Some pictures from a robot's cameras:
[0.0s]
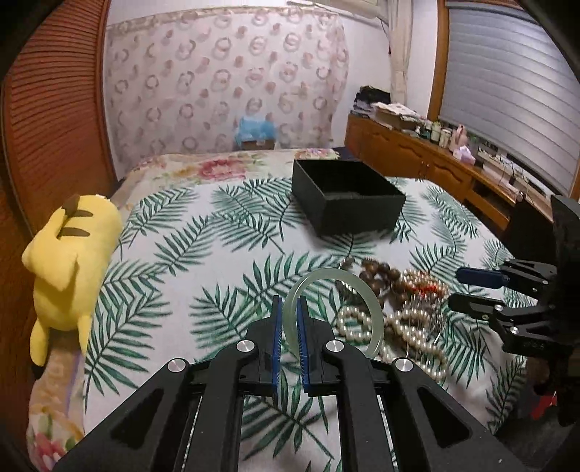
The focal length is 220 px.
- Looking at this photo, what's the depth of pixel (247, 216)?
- The distance between the lens and pixel (247, 216) is 30 cm.
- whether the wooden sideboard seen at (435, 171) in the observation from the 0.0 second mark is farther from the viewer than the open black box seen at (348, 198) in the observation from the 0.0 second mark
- Yes
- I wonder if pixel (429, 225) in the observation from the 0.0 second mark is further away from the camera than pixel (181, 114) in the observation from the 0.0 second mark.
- No
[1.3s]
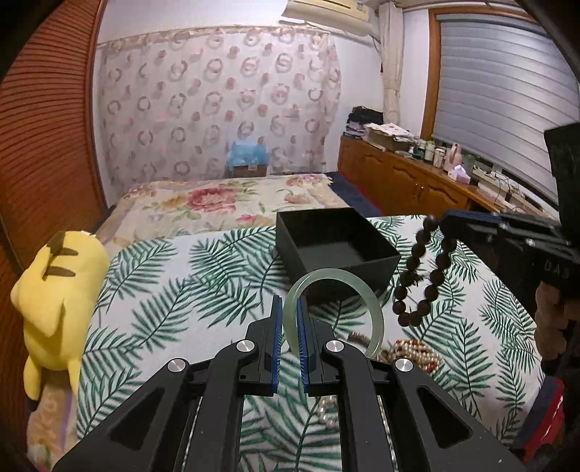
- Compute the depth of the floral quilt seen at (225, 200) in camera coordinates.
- The camera sees the floral quilt seen at (225, 200) at a depth of 112 cm.
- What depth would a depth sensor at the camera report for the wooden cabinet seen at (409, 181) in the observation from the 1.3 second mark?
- The range from the camera to the wooden cabinet seen at (409, 181) in the observation from the 1.3 second mark is 142 cm.
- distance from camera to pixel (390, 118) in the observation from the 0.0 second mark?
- The distance between the lens and pixel (390, 118) in the observation from the 0.0 second mark is 151 cm.
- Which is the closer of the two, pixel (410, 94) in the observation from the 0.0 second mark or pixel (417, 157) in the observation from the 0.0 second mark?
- Comparing pixel (410, 94) in the observation from the 0.0 second mark and pixel (417, 157) in the observation from the 0.0 second mark, the smaller distance from the camera belongs to pixel (417, 157) in the observation from the 0.0 second mark.
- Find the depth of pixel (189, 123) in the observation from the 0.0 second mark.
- The camera is separated from pixel (189, 123) in the observation from the 0.0 second mark by 165 cm.
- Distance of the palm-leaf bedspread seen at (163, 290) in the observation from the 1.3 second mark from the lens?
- The estimated depth of the palm-leaf bedspread seen at (163, 290) in the observation from the 1.3 second mark from the camera is 25 cm.
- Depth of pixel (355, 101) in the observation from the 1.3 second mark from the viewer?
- The distance between the camera and pixel (355, 101) in the observation from the 1.3 second mark comes out to 191 cm.
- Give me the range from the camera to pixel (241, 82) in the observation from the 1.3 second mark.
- The distance between the camera and pixel (241, 82) in the observation from the 1.3 second mark comes out to 155 cm.
